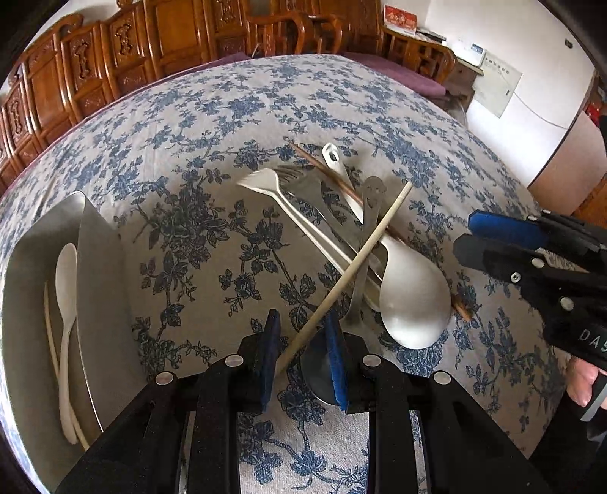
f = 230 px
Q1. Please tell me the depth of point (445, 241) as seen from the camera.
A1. Roughly 16.7 centimetres.

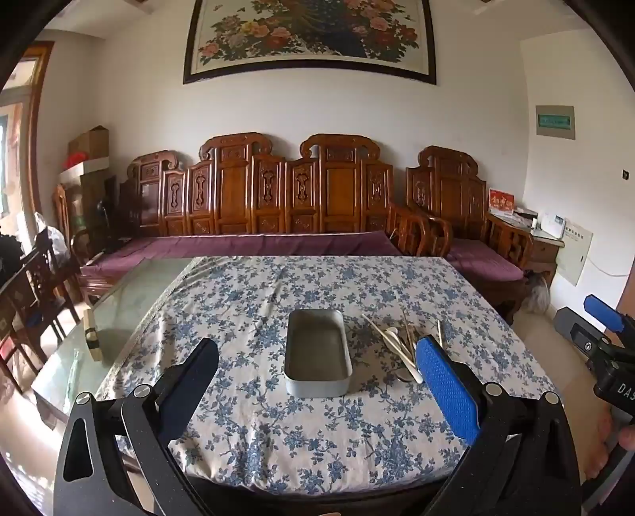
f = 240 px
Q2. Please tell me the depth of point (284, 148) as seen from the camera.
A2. Roughly 147.4 centimetres.

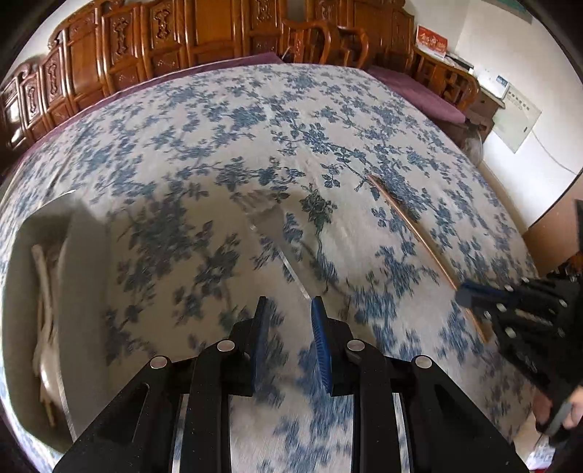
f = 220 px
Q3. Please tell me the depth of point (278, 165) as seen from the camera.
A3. Roughly 21.4 centimetres.

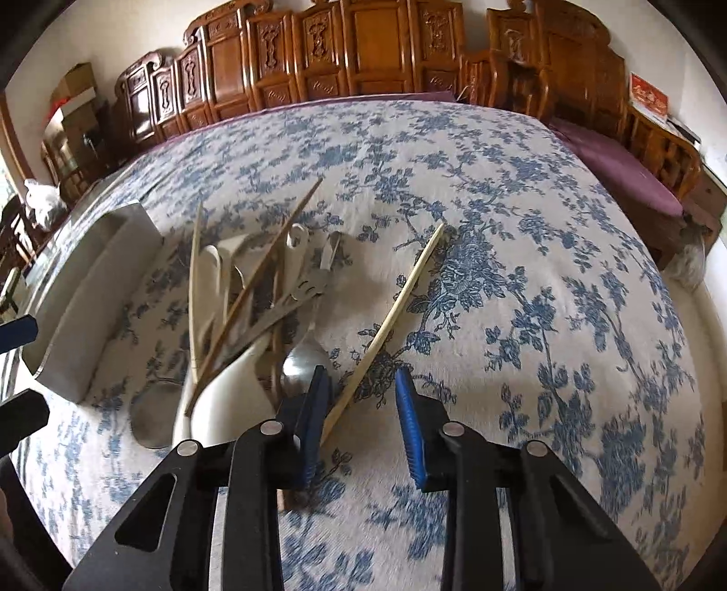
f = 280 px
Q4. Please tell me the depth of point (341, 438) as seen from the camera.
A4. Roughly 12.6 centimetres.

